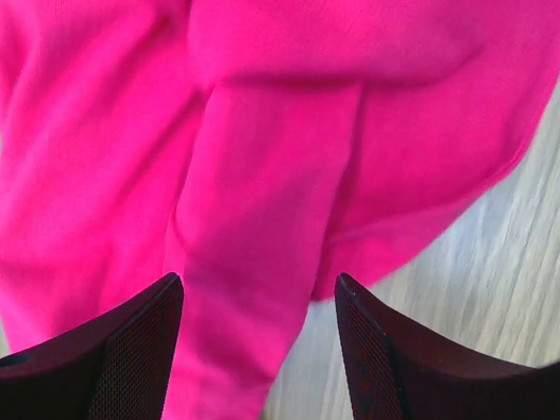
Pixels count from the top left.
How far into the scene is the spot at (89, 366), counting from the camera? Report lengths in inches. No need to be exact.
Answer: 3 inches
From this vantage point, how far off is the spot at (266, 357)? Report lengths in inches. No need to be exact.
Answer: 8 inches
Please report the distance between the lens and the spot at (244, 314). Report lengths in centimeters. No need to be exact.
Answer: 19 centimeters
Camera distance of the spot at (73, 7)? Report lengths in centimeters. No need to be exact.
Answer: 16 centimeters
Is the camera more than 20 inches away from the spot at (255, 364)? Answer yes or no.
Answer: no
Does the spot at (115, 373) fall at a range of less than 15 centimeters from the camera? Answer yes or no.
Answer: yes
